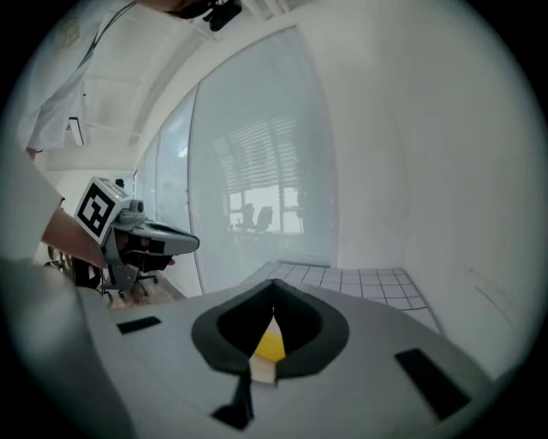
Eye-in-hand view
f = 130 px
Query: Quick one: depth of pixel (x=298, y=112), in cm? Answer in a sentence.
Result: Seen from the camera, pixel (x=298, y=112) lies at a depth of 50.7 centimeters.
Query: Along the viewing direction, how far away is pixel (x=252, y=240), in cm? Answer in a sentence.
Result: Along the camera's viewing axis, pixel (x=252, y=240) is 71.1 centimeters out.
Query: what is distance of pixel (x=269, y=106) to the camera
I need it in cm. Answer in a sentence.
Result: Pixel (x=269, y=106) is at a depth of 56.9 centimeters.
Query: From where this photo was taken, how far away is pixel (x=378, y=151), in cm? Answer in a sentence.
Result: The range from the camera to pixel (x=378, y=151) is 37.7 centimeters.
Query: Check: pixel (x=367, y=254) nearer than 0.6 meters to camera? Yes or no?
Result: Yes
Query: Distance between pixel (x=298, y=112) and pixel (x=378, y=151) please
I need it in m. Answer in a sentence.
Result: distance from pixel (x=298, y=112) to pixel (x=378, y=151) is roughly 0.390 meters
